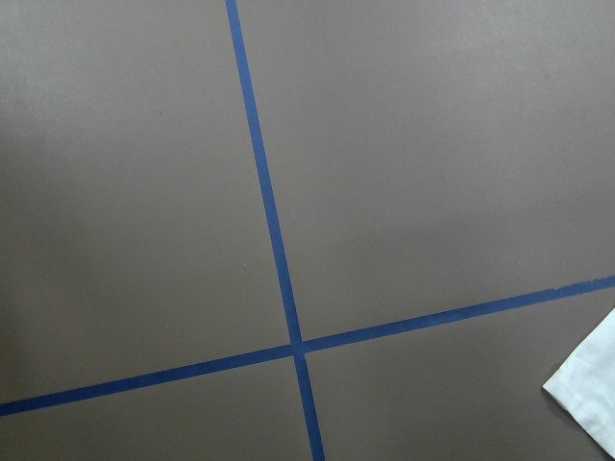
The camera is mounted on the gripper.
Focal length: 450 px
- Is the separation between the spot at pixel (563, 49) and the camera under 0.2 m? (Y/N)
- N
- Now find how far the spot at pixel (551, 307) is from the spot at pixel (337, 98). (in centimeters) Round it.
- 27 cm
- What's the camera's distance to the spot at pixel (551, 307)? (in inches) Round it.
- 15 in
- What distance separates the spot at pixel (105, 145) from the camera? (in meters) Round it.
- 0.40 m
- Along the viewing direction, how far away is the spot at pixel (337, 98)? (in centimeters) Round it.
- 42 cm
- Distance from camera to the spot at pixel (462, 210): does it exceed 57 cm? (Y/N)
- N
